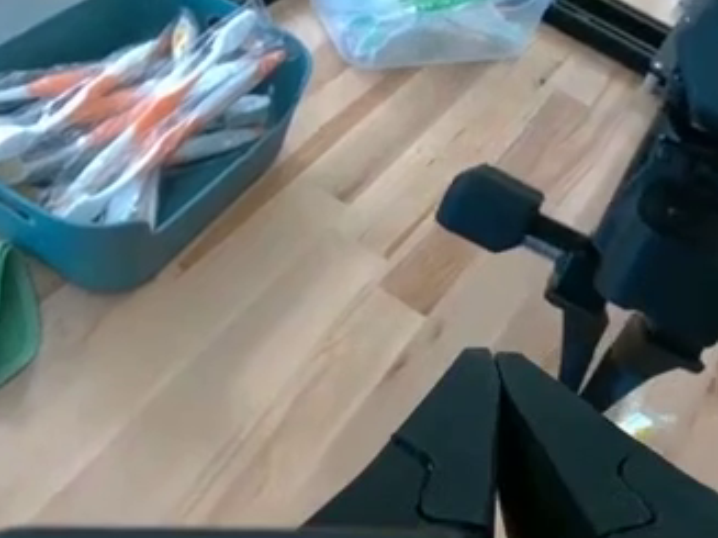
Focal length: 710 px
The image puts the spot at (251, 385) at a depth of 0.414 metres.
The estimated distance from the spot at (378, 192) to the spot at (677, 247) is 0.304 metres.
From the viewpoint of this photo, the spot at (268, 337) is 0.436 metres away.
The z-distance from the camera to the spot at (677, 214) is 0.256 metres.
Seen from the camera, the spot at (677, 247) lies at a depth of 0.242 metres.
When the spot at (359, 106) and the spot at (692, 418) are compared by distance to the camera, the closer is the spot at (692, 418).
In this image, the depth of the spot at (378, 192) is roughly 0.526 metres.
